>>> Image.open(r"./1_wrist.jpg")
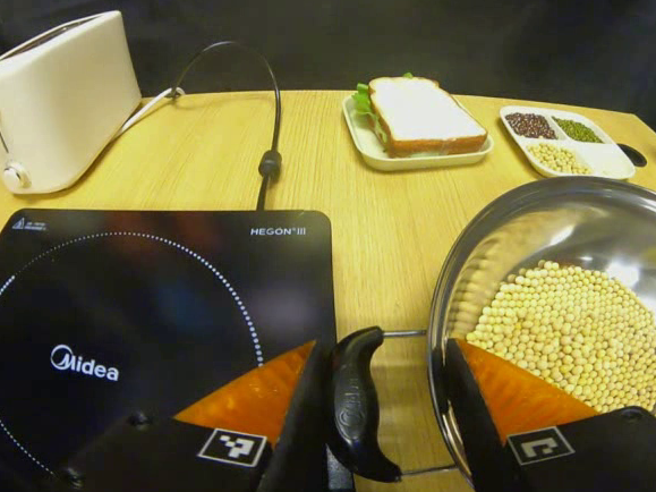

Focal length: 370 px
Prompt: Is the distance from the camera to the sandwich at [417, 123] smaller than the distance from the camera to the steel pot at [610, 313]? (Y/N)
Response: N

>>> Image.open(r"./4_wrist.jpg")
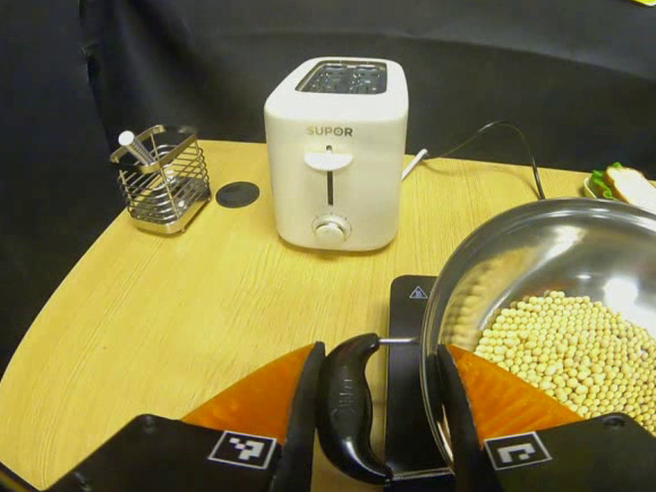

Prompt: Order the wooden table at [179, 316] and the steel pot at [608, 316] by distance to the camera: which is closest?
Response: the steel pot

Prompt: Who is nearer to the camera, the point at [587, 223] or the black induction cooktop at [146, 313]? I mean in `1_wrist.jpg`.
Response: the black induction cooktop at [146, 313]

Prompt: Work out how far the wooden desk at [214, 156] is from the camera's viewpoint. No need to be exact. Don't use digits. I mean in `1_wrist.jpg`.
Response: three hundred forty-six millimetres

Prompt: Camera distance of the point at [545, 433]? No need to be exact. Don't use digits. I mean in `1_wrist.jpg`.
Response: sixty-nine millimetres

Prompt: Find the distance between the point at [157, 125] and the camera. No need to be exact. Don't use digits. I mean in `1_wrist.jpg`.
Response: three hundred ninety-six millimetres

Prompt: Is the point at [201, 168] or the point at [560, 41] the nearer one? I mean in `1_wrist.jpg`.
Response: the point at [201, 168]

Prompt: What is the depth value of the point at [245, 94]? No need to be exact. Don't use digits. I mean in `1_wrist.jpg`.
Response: four hundred fifty-four millimetres

